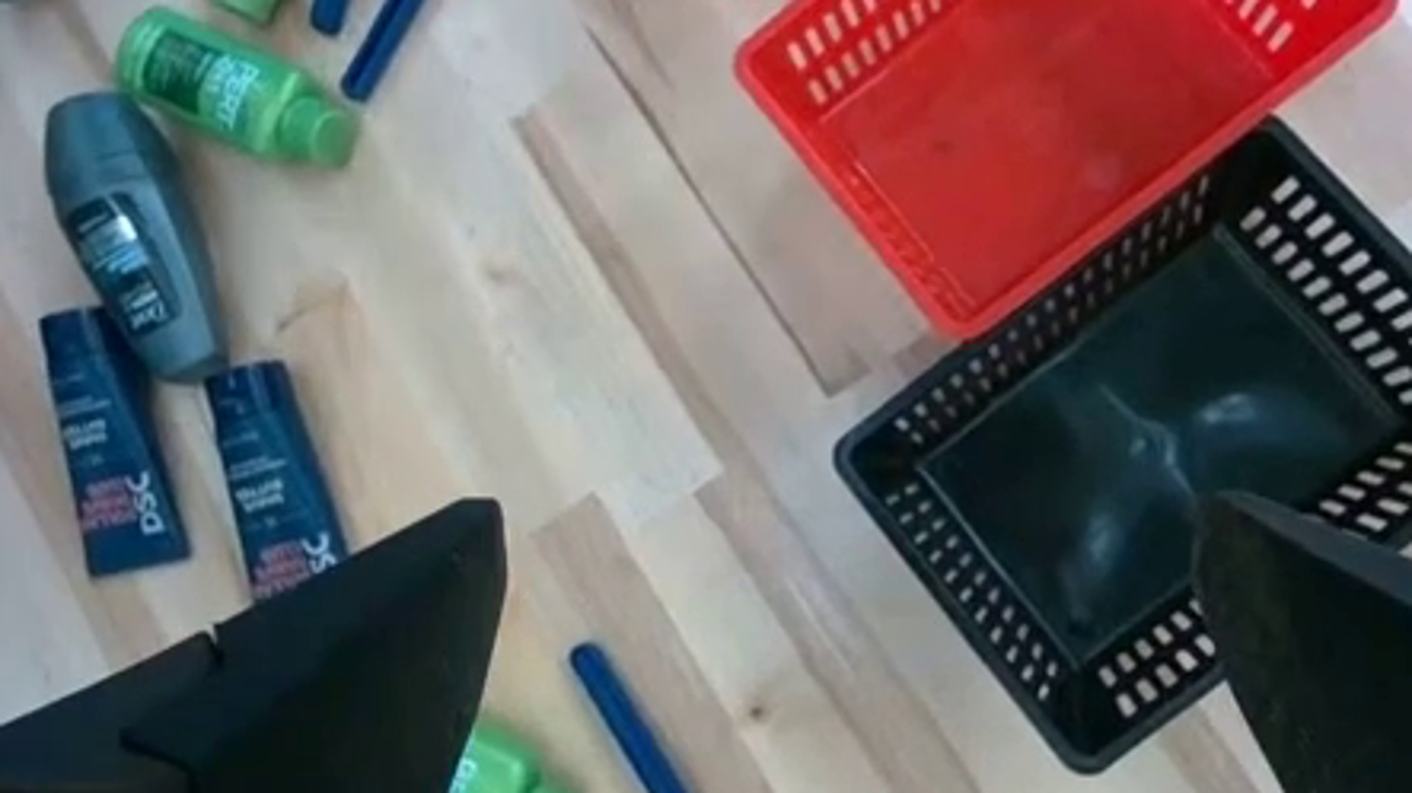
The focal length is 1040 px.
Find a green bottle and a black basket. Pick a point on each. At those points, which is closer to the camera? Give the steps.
Green bottle: at (196, 74), depth ~ 39.0 cm
Black basket: at (1251, 355), depth ~ 32.3 cm
Compare the depths: 32.3 < 39.0
Closer to the camera: black basket
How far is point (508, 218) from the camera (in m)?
0.39
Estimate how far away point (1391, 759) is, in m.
0.08
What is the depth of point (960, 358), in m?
0.29
